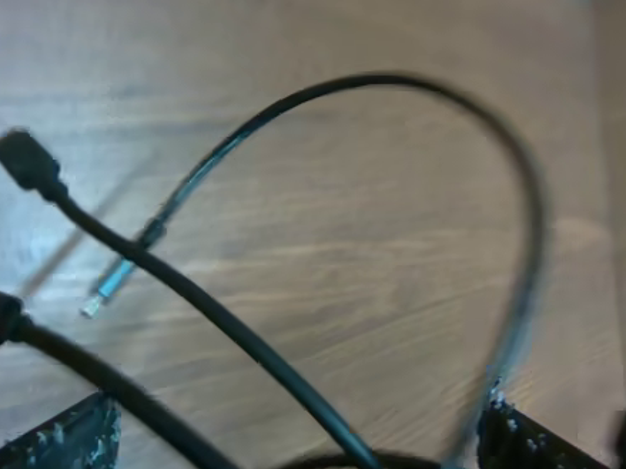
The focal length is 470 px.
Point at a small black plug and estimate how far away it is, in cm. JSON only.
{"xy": [29, 163], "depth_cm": 27.2}
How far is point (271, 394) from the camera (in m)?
0.365
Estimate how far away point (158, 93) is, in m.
0.322
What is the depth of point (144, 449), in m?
0.305
